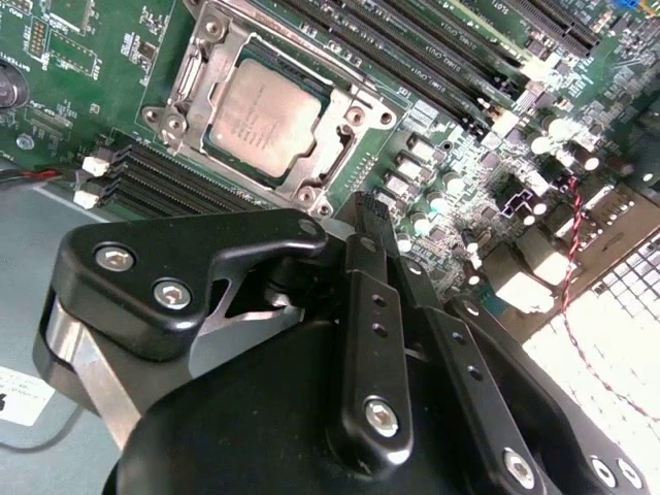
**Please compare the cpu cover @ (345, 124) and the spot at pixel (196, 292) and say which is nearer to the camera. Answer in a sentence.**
Pretty sure it's the spot at pixel (196, 292).

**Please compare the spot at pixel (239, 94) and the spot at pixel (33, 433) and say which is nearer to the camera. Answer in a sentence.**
Pretty sure it's the spot at pixel (33, 433).

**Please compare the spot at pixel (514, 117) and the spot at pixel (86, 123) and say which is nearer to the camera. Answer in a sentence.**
Pretty sure it's the spot at pixel (514, 117).

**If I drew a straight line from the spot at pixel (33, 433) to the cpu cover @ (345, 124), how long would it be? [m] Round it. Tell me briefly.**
About 0.16 metres, straight-line.

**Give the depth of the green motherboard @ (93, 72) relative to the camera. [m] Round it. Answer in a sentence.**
It's roughly 0.18 metres from the lens.

